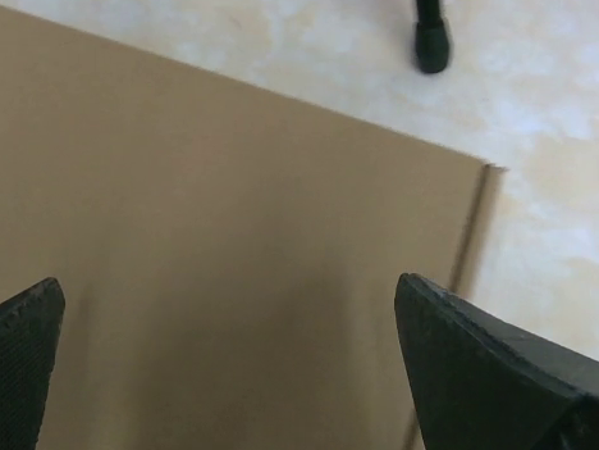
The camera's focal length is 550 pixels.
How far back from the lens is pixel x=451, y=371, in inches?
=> 4.5 in.
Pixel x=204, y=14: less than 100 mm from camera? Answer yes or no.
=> No.
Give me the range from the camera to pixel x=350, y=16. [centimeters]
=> 30.6 cm.
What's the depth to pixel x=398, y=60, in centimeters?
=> 29.6 cm.
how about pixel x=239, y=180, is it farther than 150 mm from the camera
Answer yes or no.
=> Yes.
